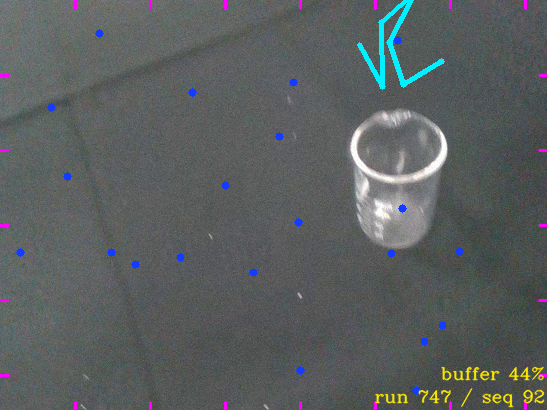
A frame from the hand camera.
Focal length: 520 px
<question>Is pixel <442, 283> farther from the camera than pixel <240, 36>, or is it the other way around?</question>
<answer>pixel <240, 36></answer>
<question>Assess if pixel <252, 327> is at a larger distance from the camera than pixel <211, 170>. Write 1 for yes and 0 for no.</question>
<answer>0</answer>
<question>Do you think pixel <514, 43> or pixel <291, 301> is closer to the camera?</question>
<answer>pixel <291, 301></answer>
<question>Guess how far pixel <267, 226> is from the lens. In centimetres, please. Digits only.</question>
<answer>38.4</answer>
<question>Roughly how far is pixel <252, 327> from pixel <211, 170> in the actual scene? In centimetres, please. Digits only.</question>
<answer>14.5</answer>
